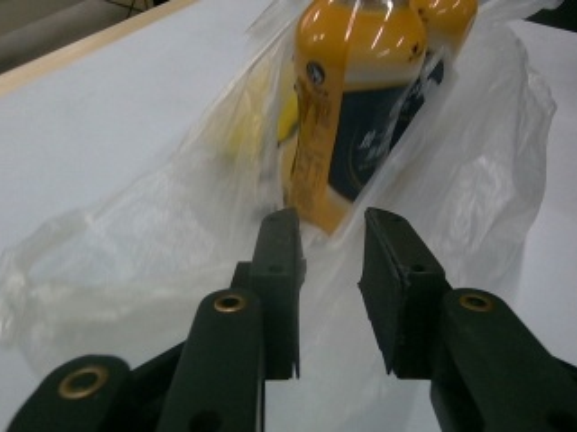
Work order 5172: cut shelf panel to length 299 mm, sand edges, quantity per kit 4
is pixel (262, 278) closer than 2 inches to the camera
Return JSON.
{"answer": false}
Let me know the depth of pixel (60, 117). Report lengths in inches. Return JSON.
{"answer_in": 13.1}
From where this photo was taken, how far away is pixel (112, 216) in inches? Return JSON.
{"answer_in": 10.3}
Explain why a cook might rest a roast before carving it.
Resting lets the juices settle back through the meat, so less runs out when it is sliced.
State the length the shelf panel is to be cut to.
299 mm
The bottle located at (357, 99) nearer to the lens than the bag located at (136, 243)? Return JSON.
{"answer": true}
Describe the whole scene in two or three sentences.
A dark two-fingered gripper reaches over a pale tabletop toward a translucent plastic bag. Orange bottles with dark labels are in the bag, and something yellow shows through the plastic beside them. A light wood-coloured edge runs along the upper left of the table.
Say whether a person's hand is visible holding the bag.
No, there is no hand visible in the photo.
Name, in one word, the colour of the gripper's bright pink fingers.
Black
